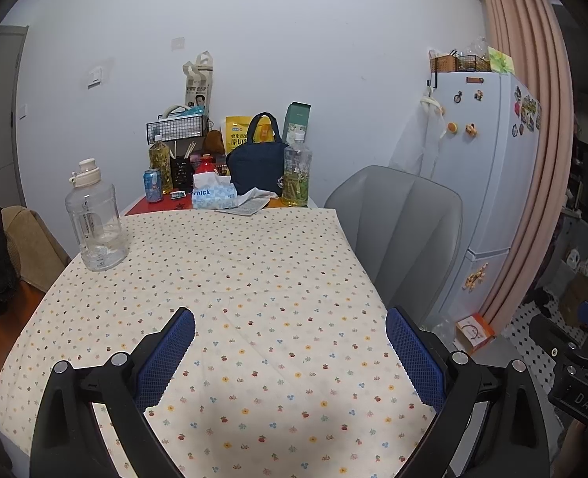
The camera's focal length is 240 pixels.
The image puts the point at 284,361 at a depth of 11.1 inches.
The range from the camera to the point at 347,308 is 14.8 inches.
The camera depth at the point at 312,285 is 16.8 inches.
